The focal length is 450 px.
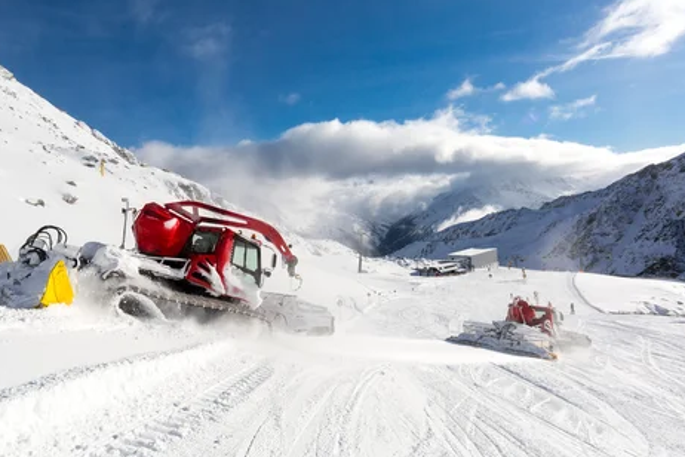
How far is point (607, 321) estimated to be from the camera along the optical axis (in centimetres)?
2183

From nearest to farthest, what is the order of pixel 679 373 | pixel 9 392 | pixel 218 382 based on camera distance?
pixel 9 392 → pixel 218 382 → pixel 679 373

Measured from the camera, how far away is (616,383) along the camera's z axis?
8.26m

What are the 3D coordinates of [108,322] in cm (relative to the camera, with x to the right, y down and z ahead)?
(-403, 163, 752)

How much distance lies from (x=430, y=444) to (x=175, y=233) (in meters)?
7.40

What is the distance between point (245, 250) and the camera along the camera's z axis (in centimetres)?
1060

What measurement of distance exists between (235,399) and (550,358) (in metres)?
8.01

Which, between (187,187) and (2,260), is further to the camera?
(187,187)

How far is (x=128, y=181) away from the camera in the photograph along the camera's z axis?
122 ft

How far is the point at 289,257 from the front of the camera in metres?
11.1

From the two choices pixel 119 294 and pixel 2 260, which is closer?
pixel 119 294

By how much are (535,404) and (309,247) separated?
206 feet

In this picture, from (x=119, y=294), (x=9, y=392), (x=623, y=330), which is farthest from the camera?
(x=623, y=330)

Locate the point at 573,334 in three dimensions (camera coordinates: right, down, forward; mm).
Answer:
(6302, 2943, 12590)

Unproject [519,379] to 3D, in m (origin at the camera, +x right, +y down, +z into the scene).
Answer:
(3.02, 2.60, 7.77)

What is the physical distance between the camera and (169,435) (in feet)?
12.1

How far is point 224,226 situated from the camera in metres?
10.5

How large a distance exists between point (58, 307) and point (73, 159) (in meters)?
33.4

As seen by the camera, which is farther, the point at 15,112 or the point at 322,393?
the point at 15,112

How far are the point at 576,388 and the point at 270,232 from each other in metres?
7.00

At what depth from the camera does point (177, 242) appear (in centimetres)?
980

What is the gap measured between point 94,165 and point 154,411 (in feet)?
122

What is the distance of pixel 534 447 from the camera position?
4394 millimetres
